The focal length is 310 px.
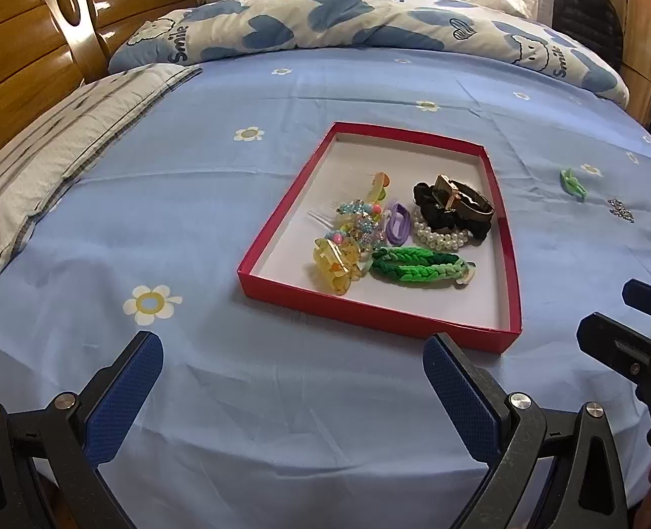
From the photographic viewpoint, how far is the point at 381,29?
69.7 cm

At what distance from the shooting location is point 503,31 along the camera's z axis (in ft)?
2.236

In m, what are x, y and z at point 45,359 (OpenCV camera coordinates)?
(-0.237, 0.088, 0.178)

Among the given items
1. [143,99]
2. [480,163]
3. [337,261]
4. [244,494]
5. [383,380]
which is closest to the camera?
[244,494]

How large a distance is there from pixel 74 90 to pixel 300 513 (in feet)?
3.659

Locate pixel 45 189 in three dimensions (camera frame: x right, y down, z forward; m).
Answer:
(-0.422, -0.108, 0.318)

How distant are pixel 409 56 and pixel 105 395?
935 millimetres

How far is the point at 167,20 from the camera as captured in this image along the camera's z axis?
26.94 inches

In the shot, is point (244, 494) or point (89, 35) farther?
point (89, 35)

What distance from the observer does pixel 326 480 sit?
0.146m

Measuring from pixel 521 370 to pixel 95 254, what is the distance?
405 millimetres

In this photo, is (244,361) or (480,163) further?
(480,163)

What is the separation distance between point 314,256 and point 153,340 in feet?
0.537

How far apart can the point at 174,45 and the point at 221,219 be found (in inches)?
29.63

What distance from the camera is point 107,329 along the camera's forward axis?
205 millimetres

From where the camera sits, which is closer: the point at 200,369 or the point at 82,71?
the point at 200,369

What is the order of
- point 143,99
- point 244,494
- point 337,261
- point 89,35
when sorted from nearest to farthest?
point 244,494 → point 337,261 → point 143,99 → point 89,35

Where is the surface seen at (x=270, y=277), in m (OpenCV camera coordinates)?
(-0.045, 0.011, 0.251)

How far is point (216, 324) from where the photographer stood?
8.54 inches

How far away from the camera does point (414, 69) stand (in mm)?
628

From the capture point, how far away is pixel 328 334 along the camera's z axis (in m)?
0.214

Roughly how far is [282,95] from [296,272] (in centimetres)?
41.8

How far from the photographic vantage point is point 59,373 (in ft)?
0.567
